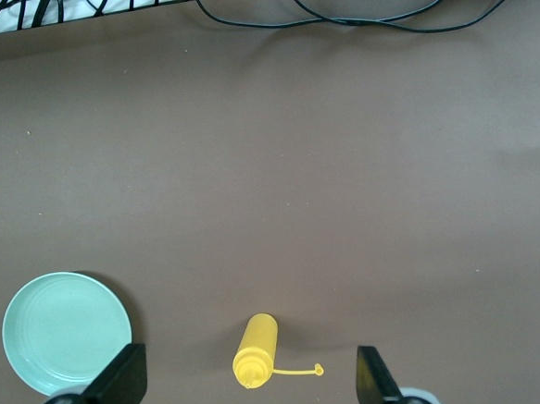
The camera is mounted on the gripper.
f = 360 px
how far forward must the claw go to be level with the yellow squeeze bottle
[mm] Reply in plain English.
Around 235 mm forward.

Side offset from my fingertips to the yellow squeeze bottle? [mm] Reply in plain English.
I'd say 15 mm to the left.

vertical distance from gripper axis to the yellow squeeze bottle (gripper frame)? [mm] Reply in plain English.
Nudge it 123 mm down.

